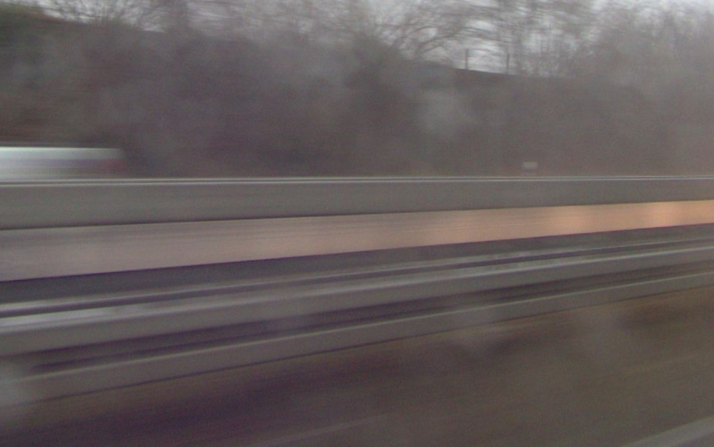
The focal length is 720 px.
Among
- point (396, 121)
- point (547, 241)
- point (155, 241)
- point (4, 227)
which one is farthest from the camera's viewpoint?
point (396, 121)

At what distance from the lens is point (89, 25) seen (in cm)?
1992

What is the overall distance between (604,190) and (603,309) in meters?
1.05

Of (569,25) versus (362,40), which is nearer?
(362,40)

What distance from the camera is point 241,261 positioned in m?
4.27

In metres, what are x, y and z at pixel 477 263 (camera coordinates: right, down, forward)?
(0.76, 0.24, 4.93)

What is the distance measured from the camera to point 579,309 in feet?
21.2

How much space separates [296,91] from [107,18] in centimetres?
733

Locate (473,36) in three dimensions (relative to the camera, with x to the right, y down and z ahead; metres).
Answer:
(5.21, -8.19, 33.32)

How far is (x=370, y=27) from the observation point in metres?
27.6

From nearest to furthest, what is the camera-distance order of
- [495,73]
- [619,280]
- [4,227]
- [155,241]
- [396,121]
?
[4,227], [155,241], [619,280], [396,121], [495,73]

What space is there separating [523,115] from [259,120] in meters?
14.2

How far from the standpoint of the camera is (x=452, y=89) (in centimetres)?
3296

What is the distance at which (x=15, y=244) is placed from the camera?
2764 mm

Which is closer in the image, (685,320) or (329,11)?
(685,320)

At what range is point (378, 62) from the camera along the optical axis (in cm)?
2767

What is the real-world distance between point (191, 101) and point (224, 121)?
2.78 metres

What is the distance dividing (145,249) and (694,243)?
4725 millimetres

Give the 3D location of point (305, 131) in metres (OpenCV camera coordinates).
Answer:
(-1.79, -2.99, 24.32)

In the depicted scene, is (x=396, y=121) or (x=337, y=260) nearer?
(x=337, y=260)

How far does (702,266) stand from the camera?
21.0ft

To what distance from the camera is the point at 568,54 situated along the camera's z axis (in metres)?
36.2

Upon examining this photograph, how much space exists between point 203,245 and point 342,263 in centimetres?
108
